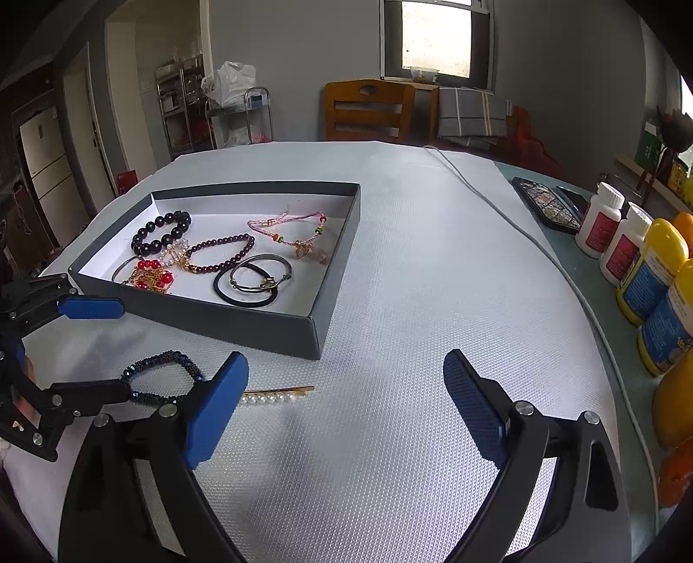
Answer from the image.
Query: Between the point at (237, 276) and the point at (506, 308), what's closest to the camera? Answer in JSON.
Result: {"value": "point at (506, 308)"}
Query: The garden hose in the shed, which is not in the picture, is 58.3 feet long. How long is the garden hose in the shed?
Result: The garden hose in the shed is 58.3 feet long.
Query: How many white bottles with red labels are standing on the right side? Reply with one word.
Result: Two
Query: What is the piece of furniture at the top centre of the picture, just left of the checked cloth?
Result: It is a wooden chair.
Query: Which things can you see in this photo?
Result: I can see a grey box of bracelets, a pearl hair clip, a white-covered table, several bottles, a chair, a window and some gripper jaws.
